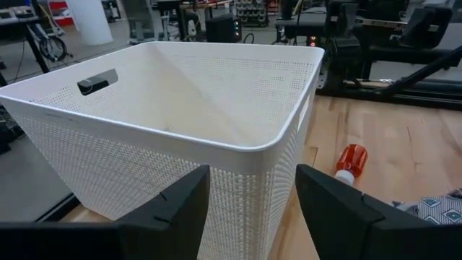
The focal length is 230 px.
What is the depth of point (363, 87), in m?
0.703
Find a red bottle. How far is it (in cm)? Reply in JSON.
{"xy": [354, 158], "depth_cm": 42.1}
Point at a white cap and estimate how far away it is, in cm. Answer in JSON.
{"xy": [343, 175], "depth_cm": 38.8}
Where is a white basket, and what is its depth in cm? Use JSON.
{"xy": [206, 103], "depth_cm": 50.9}
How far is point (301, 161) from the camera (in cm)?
46.4
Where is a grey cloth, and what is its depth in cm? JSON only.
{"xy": [438, 209], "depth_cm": 26.4}
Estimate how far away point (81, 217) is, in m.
0.383
